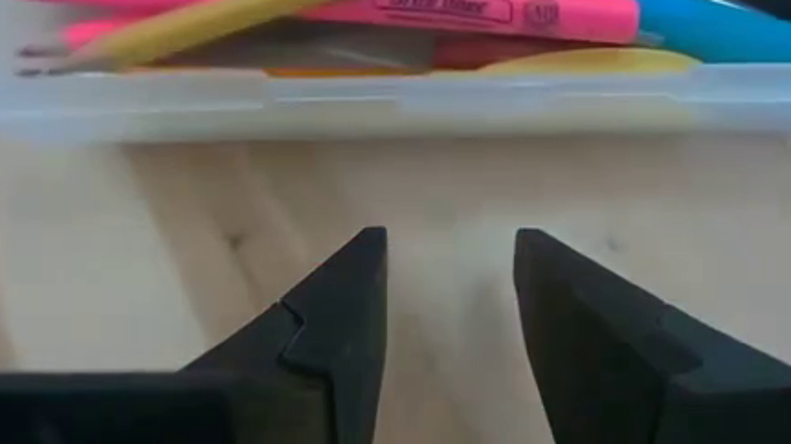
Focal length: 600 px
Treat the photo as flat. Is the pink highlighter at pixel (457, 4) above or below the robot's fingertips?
above
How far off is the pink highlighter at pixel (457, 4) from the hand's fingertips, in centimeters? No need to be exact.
6 centimeters
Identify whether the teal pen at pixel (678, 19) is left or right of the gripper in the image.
right
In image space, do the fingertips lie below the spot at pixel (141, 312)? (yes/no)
no
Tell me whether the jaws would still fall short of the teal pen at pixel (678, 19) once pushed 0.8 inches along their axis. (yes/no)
yes
